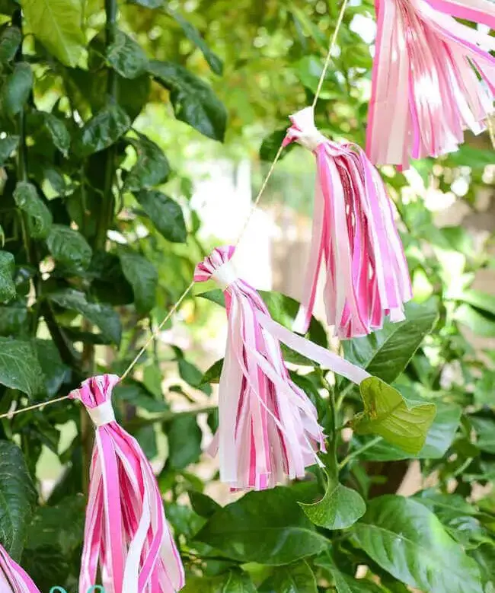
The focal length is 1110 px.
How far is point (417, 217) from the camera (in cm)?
121.1
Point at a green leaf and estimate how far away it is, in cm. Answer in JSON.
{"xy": [263, 530], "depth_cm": 92.7}
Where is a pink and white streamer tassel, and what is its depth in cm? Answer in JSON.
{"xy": [263, 388], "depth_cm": 79.5}
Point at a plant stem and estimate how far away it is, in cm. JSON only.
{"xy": [359, 451], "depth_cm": 98.2}
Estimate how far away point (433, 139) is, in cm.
85.0
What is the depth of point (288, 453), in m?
0.79
